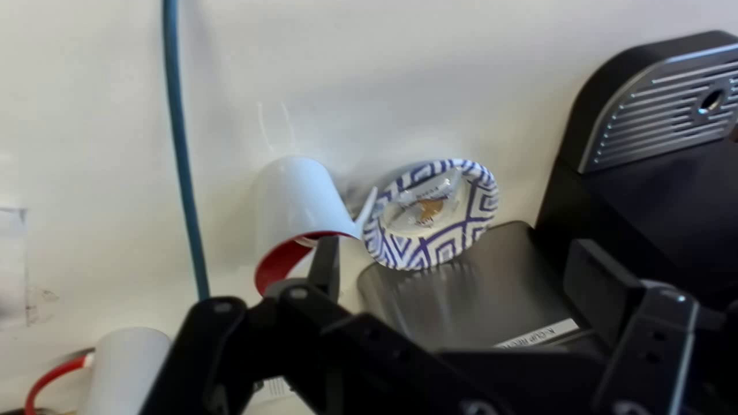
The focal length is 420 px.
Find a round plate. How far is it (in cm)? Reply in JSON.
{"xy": [406, 248], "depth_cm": 48.7}
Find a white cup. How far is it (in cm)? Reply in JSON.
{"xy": [301, 209], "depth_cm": 31.9}
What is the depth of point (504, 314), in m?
0.453
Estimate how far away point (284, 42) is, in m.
0.312
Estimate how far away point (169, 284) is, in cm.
43.9
